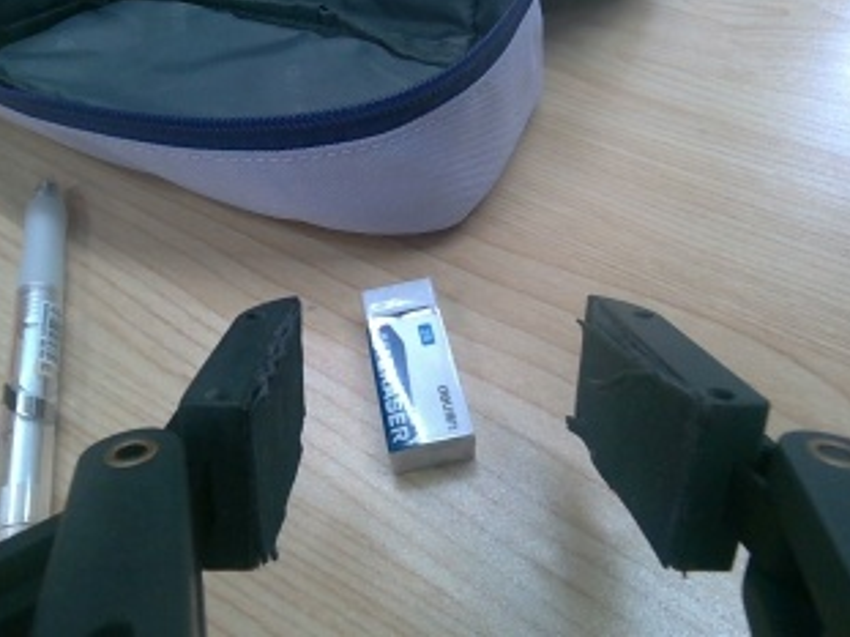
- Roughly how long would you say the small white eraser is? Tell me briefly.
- Estimated 4.3 centimetres.
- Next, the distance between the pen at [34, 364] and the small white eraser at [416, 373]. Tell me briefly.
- Roughly 9.4 centimetres.
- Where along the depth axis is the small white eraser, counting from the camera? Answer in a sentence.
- Its depth is about 12.8 centimetres.
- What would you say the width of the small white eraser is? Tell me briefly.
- Maybe 1.7 centimetres.
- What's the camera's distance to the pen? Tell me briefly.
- Close to 14.4 centimetres.
